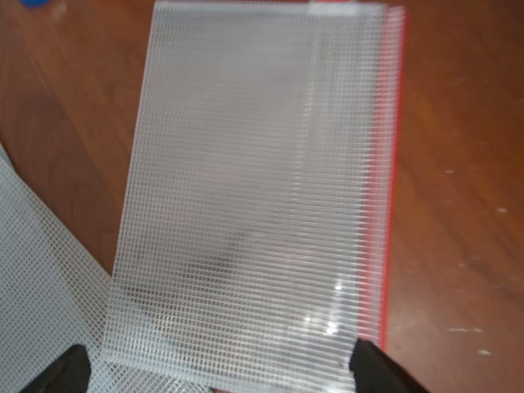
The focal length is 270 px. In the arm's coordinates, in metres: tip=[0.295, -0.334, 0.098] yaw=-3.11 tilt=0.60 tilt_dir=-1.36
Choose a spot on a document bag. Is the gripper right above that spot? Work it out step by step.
Document bag: at (254, 183)
Where the gripper would land: (241, 292)
Error right in the image: about 0.010 m
Error up in the image: about 0.068 m
Image right, in the arm's axes = (cos(yaw), sin(yaw)) = (cos(-3.11), sin(-3.11)) = (-1.000, -0.032)
Image up, in the arm's axes = (-sin(yaw), cos(yaw)) = (0.032, -1.000)
Move = error right * image right + error up * image up = 0.010 * (-1.000, -0.032) + 0.068 * (0.032, -1.000) = (-0.008, -0.068) m
New position = tip + move = (0.295, -0.334) + (-0.008, -0.068) = (0.287, -0.402) m
Length of the move = sqrt((-0.008)^2 + (-0.068)^2) = 0.068 m
Lined up (within 0.02 m)? 0.068 >= 0.02, so no
